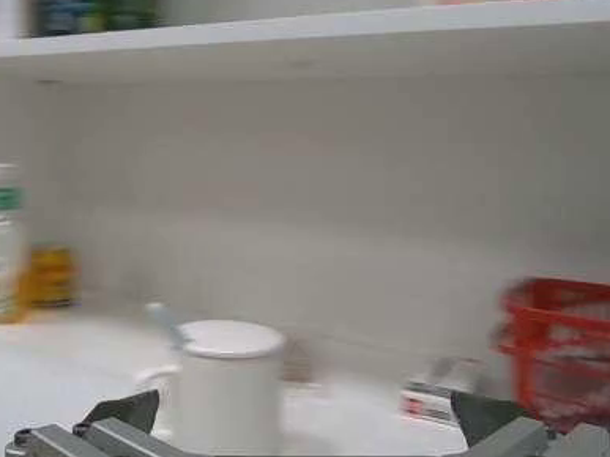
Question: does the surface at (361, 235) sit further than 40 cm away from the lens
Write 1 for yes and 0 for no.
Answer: 1

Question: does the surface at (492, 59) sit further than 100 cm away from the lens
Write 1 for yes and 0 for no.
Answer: 0

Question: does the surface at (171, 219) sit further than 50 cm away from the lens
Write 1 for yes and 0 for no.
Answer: 1

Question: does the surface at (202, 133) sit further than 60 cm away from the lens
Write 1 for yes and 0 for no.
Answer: 1

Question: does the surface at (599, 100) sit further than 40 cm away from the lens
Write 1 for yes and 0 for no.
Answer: 1

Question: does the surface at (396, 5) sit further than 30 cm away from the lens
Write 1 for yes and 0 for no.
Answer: 1

